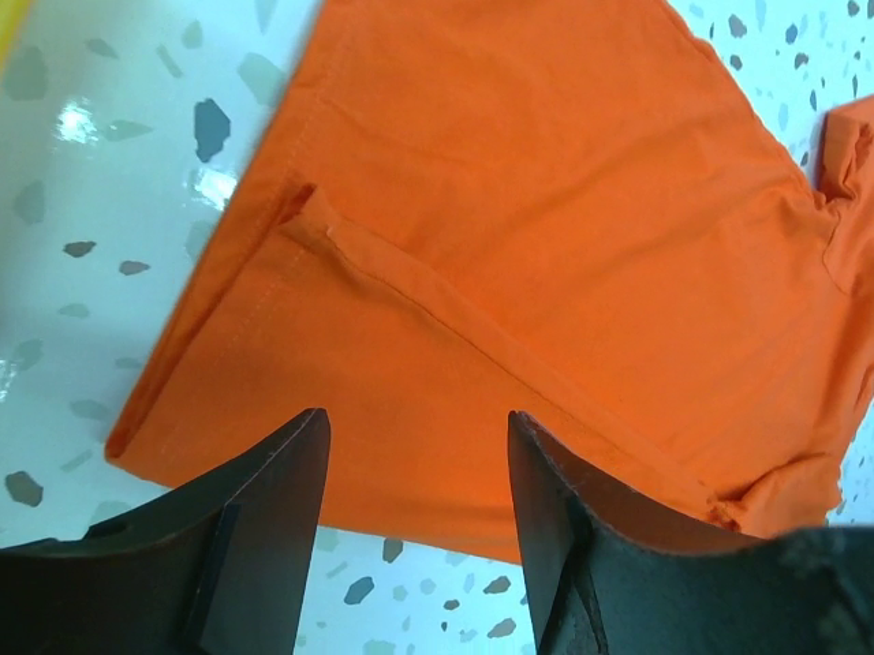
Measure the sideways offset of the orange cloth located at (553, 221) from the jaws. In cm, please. right by 6.6 centimetres
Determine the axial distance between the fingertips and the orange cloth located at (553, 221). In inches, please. about 5.8 inches
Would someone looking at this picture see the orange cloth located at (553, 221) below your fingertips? no
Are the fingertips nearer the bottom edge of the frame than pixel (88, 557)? no
